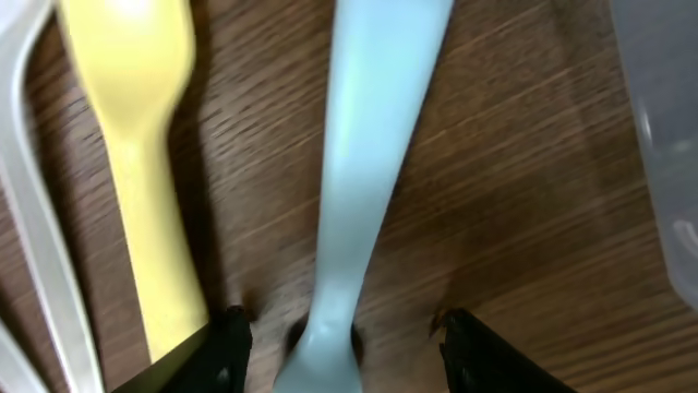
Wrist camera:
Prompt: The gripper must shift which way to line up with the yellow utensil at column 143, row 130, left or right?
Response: Left

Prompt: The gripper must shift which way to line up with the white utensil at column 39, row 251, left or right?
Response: Left

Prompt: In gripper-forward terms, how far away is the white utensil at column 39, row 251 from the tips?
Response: 0.005m

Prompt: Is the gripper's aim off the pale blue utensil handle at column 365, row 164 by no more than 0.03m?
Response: No

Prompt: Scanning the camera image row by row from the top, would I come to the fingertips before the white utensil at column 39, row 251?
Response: No

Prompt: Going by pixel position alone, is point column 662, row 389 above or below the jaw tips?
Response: Below

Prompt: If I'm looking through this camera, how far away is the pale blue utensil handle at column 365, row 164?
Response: 0.079m

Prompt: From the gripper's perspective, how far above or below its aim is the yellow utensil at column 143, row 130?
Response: Up 0.053m

